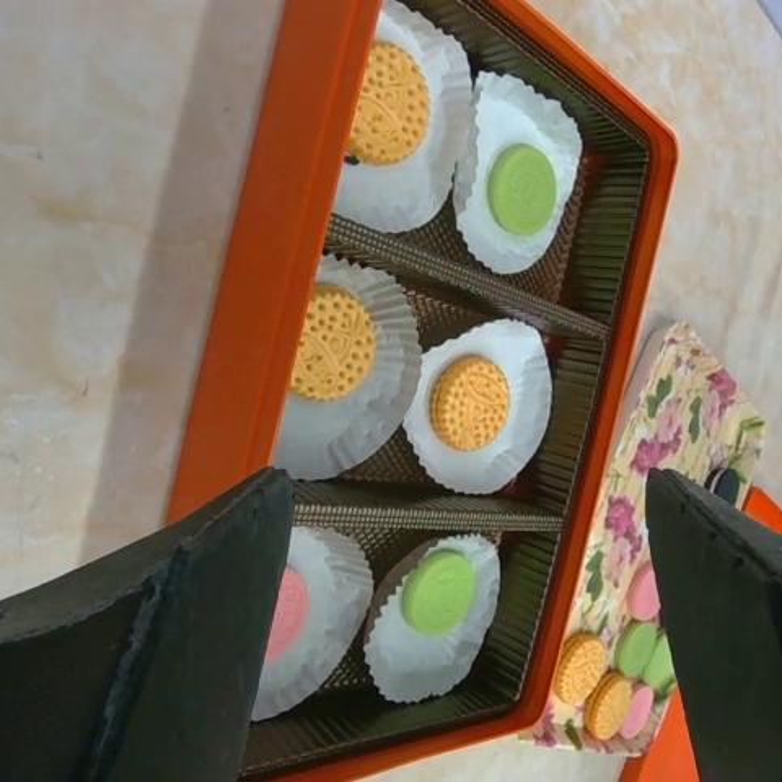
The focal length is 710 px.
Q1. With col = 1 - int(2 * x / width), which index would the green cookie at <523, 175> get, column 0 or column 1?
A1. Column 0.

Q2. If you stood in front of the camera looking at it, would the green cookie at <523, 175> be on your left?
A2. Yes.

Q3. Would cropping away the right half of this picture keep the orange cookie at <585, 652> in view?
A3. No.

